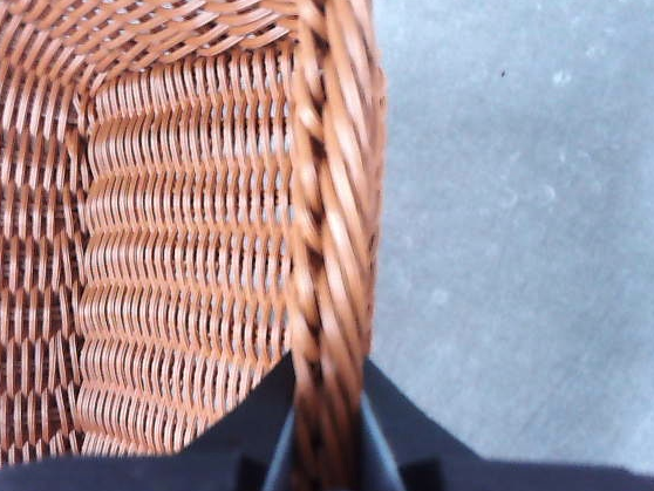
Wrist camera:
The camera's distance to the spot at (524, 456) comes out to 317 mm.
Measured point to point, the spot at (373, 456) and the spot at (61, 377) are 201 mm apart.
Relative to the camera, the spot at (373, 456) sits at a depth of 94 mm.
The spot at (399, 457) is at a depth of 80 mm.
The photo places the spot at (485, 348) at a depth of 341 mm.
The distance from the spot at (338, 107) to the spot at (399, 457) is 62 mm.
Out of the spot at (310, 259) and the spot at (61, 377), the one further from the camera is the spot at (61, 377).
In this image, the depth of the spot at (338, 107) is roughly 99 mm.
